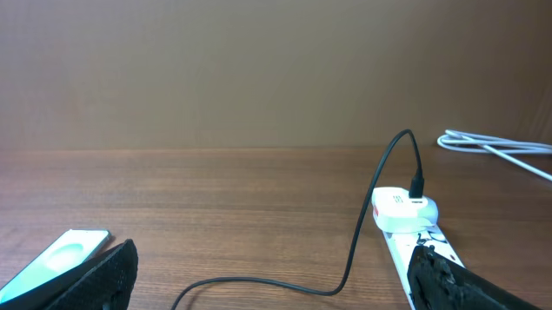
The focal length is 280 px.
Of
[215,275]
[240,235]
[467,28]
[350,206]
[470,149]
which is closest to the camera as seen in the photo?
[215,275]

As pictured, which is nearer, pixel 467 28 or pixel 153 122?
pixel 467 28

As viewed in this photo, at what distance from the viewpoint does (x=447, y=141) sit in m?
0.596

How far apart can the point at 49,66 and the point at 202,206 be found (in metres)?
0.478

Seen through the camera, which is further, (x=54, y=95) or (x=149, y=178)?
(x=54, y=95)

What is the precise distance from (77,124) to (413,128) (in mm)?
763

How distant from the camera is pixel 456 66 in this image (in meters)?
0.550

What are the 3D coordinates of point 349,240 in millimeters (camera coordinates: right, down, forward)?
(94, 111, 363)

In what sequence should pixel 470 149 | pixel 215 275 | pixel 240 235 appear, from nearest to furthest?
pixel 215 275 → pixel 240 235 → pixel 470 149

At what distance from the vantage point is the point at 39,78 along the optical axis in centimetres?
60.3

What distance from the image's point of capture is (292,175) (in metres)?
0.524

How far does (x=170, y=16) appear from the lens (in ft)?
1.750

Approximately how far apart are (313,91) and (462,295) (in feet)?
1.787

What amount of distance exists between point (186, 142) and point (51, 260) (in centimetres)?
35.9

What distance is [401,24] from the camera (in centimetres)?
52.1

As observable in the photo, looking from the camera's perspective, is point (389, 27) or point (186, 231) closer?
point (186, 231)

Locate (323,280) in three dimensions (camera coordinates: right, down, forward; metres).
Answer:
(0.052, 0.138, 0.308)

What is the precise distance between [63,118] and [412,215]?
0.740 meters

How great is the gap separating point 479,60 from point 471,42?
40mm

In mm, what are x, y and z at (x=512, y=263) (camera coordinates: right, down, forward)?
(269, 123, 319)

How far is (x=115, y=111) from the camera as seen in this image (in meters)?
0.629

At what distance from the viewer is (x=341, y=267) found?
325 millimetres

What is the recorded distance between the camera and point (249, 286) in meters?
0.304
